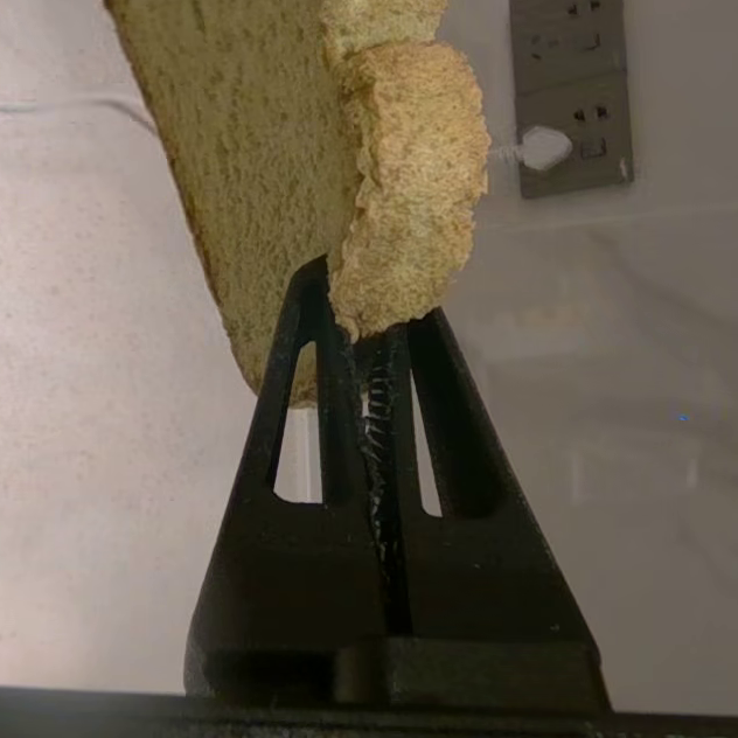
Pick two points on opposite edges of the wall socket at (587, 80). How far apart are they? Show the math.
Actual span ≈ 8.3 cm
Edge pixels: (516, 85), (626, 78)
Span in pixels = sqrt((626 - 516)^2 + (85 - 78)^2) = 110 px
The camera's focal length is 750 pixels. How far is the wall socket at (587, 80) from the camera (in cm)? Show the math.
Distance from the camera = focal length * actual span / span in pixels = 750 * 8.3 / 110 = 56.6 cm
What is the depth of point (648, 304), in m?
0.556
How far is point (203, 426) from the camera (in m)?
0.689
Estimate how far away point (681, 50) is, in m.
0.547
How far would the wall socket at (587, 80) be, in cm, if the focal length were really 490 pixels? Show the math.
Distance from the camera = focal length * actual span / span in pixels = 490 * 8.3 / 110 = 37.0 cm
